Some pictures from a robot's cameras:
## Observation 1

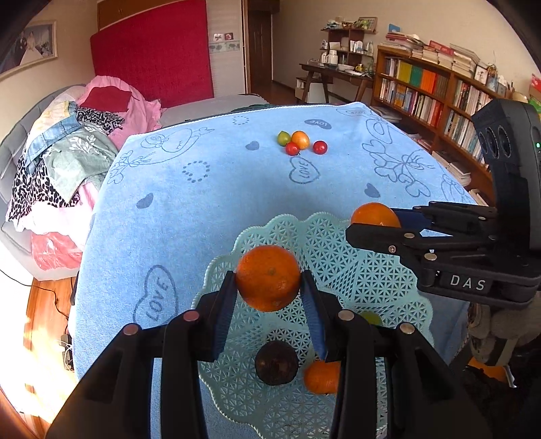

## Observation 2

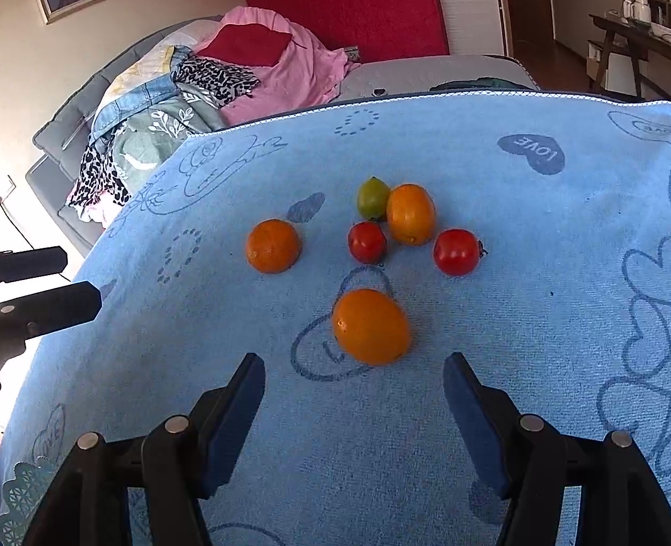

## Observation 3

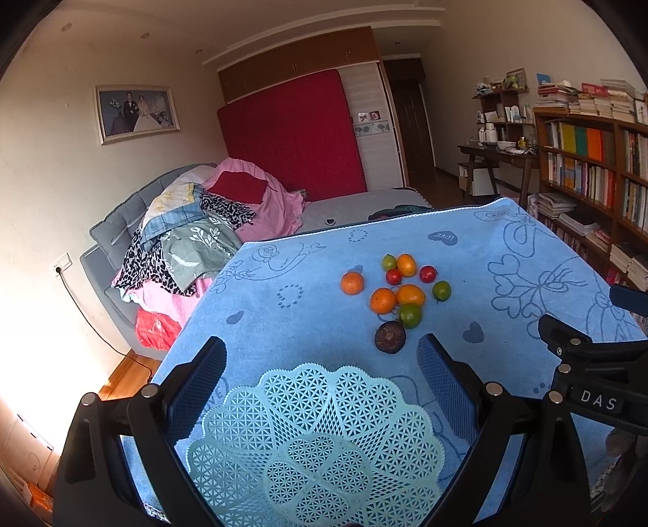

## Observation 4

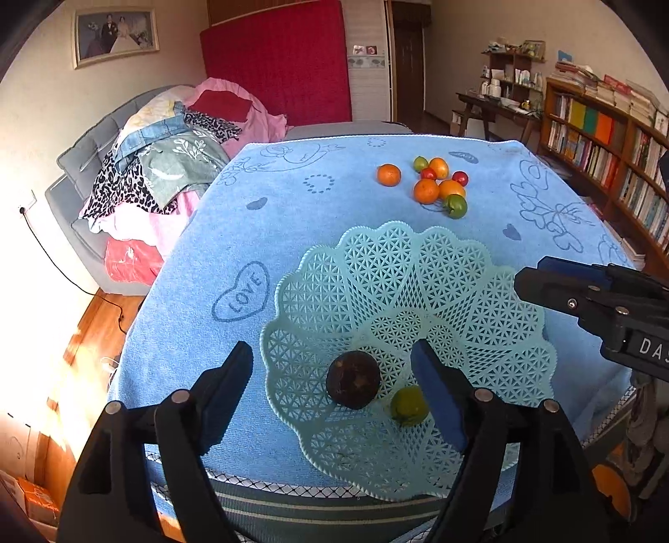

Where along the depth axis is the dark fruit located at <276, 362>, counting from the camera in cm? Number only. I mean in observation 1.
13.8

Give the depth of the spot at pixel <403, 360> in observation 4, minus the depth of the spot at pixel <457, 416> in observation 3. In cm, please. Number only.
12.7

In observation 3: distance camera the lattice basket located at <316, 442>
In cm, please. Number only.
20.7

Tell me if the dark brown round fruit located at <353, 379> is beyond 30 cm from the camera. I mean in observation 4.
no

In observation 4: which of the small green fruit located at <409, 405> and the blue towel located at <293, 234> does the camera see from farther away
blue towel

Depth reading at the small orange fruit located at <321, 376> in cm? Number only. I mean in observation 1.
12.7

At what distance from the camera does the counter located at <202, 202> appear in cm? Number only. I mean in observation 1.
29.7

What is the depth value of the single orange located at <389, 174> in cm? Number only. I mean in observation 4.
37.4

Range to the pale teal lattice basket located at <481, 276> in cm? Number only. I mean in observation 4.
21.0

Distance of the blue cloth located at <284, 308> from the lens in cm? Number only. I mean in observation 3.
41.6

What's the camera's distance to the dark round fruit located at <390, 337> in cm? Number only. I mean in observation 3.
29.1

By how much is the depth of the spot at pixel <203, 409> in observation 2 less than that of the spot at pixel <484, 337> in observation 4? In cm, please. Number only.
11.0

